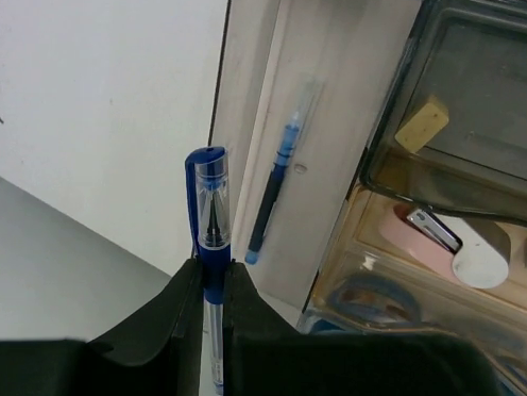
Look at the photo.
Prompt: Drag the beige eraser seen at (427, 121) horizontally toward the nearest side edge of the frame. Which of its sides is at the front, left or right?
[A] right [B] left
Response: [A]

Prompt: Swinging the camera left or right: which one points it more at the beige eraser?
[A] left [B] right
Response: [B]

